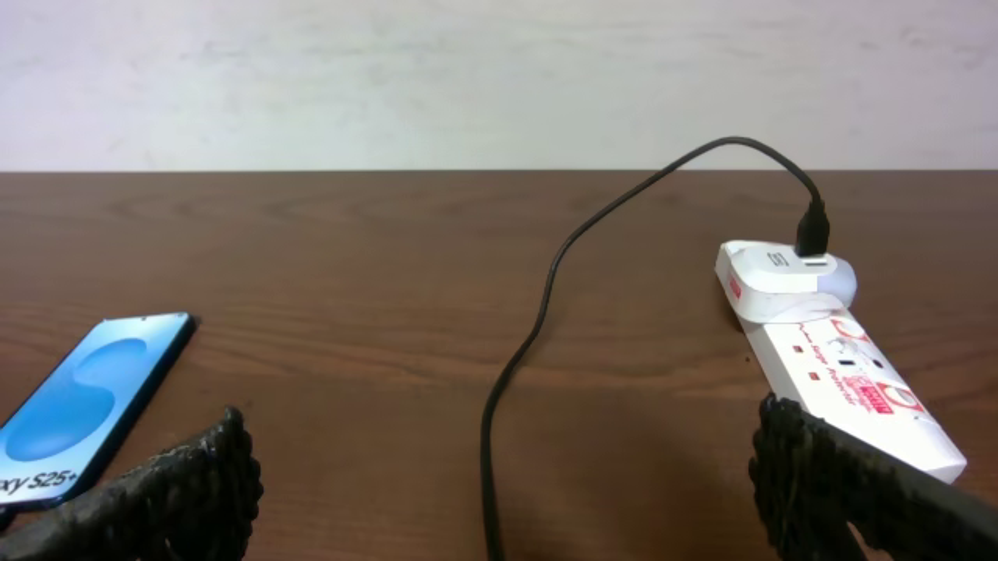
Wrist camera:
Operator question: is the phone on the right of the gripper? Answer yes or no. No.
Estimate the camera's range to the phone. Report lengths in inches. 11.5
